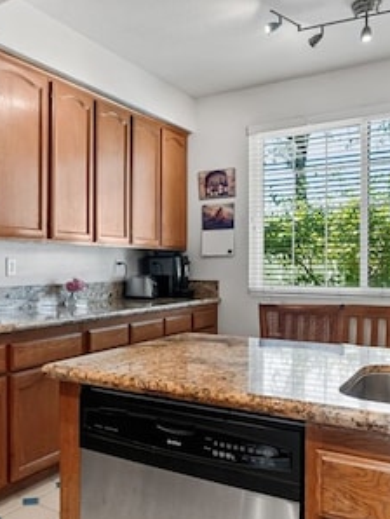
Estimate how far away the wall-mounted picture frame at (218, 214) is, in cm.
444.9
